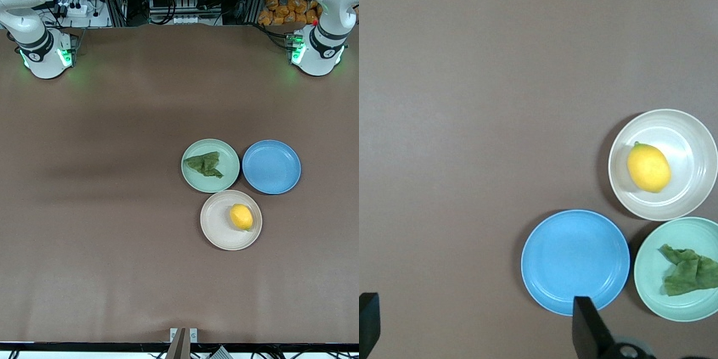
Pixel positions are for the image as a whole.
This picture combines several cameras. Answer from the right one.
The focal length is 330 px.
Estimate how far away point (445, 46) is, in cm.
57.4
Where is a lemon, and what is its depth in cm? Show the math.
Location: (648, 168)
Opposite edges: (631, 151), (665, 185)
Size in the image = sqrt((665 - 631)^2 + (185 - 151)^2) = 48 px
Actual size ≈ 8.1 cm
Distance = focal length * actual size / size in the image = 330 * 8.1 / 48 = 55.7 cm
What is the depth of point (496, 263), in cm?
61.4
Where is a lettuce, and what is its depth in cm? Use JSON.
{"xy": [692, 272], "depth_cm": 58.9}
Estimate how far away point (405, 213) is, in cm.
60.2
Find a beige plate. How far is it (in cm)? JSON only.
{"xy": [694, 154], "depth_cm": 58.5}
